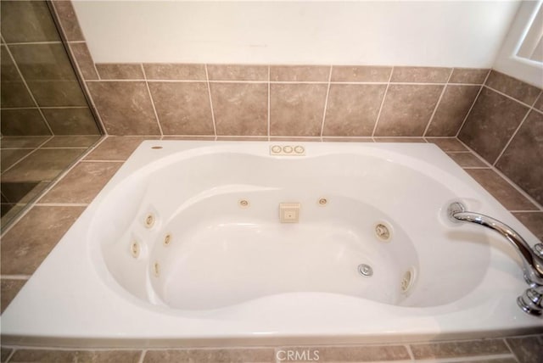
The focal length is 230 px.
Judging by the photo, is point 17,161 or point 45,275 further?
point 17,161

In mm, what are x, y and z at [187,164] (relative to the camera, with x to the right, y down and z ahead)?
(-395, -78, 1091)

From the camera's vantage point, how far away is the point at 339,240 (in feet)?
3.99

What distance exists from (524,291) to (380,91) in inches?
33.5

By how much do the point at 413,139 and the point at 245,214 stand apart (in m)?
0.97

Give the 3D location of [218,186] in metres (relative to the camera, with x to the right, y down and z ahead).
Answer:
(-0.28, 0.02, 1.20)

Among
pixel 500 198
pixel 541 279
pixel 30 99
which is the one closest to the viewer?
pixel 541 279

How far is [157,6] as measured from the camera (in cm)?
89

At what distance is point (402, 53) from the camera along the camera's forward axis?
38.7 inches

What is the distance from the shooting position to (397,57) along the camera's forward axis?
990 millimetres

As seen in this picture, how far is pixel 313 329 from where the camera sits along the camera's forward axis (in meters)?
0.52

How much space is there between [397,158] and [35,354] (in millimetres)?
1343

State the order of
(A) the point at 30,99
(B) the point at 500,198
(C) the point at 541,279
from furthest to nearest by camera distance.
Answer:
1. (A) the point at 30,99
2. (B) the point at 500,198
3. (C) the point at 541,279

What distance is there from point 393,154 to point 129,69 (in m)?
1.26

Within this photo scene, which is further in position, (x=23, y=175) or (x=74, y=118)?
(x=74, y=118)

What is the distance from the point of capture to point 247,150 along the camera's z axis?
1109 millimetres

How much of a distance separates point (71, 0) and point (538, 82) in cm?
176

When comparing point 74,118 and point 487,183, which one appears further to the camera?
point 74,118

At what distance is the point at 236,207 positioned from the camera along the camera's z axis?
4.06 ft

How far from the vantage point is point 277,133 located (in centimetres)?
118

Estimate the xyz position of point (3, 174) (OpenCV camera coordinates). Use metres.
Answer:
(-1.07, -0.03, 0.92)

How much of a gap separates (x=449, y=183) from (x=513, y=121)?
13.3 inches

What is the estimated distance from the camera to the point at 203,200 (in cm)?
118
